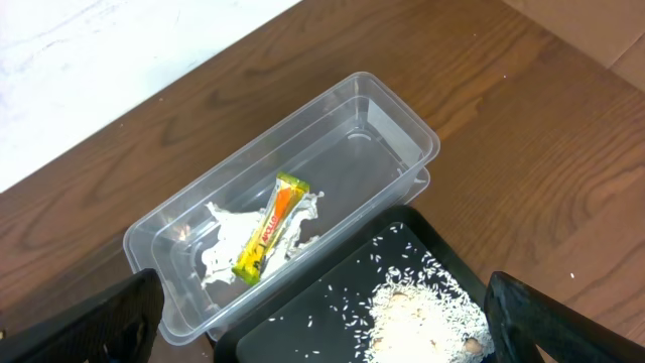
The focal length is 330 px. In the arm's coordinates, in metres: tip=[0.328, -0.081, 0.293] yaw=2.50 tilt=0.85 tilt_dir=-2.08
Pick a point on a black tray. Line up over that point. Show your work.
Black tray: at (263, 341)
Spot straight below the gripper: (360, 318)
Error right in the picture ≈ -0.111 m
Error up in the picture ≈ -0.025 m
Picture right, in the arm's axes = (cos(yaw), sin(yaw)) = (cos(2.50), sin(2.50)) = (-0.801, 0.598)
Picture up, in the arm's axes = (-sin(yaw), cos(yaw)) = (-0.598, -0.801)
Move = error right × picture right + error up × picture up = -0.111 × (-0.801, 0.598) + (-0.025) × (-0.598, -0.801) = (0.104, -0.046) m
New position = tip + move = (0.328, -0.081) + (0.104, -0.046) = (0.432, -0.127) m
Distance to move = √(0.104² + (-0.046)²) = 0.114 m
Lined up to begin with (within 0.02 m)? 0.114 ≥ 0.02, so no
